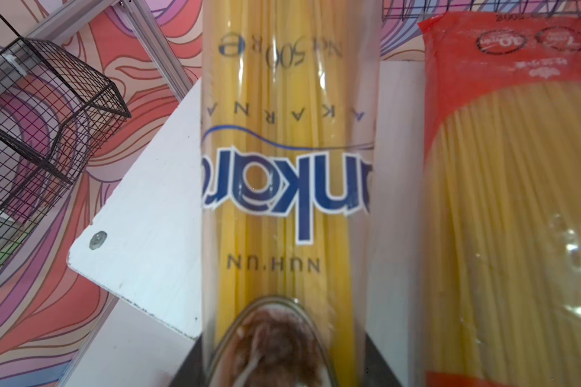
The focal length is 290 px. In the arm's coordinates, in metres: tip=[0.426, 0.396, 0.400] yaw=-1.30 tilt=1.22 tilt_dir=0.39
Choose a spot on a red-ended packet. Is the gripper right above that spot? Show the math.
Red-ended packet: pixel (531, 218)
Spot straight below the gripper: (284, 337)
Gap right in the picture ≈ 0.089 m
Gap up in the picture ≈ 0.026 m
Picture right, in the arm's axes = (cos(yaw), sin(yaw)) = (cos(-1.30), sin(-1.30)) = (0.267, -0.964)
Picture up, in the arm's axes = (-sin(yaw), cos(yaw)) = (0.964, 0.267)
Move = gap right × picture right + gap up × picture up = 0.089 × (0.267, -0.964) + 0.026 × (0.964, 0.267) = (0.049, -0.079) m
Target = tip + move = (0.426, 0.396) + (0.049, -0.079) = (0.475, 0.317) m
Length of the move = √(0.049² + (-0.079)²) = 0.093 m
Lined up (within 0.02 m)? 0.093 ≥ 0.02, so no
